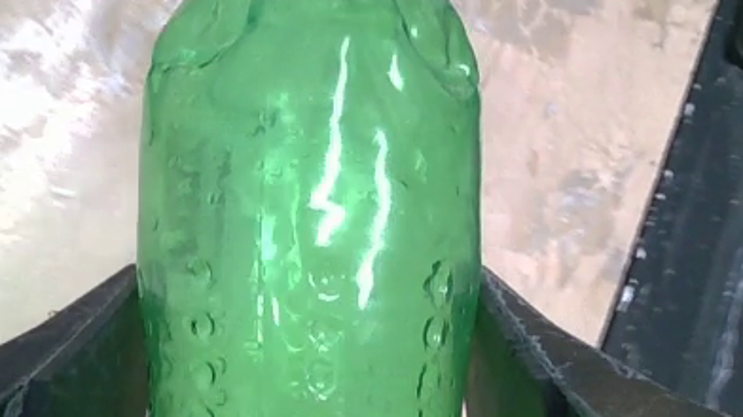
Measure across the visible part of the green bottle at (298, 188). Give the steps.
True size ≈ 5.5 cm
Edge pixels: (141, 188), (478, 188)
Apparent size = 478 - 141 = 337 px
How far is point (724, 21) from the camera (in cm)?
42.5
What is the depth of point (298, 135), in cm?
10.8
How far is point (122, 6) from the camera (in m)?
0.29
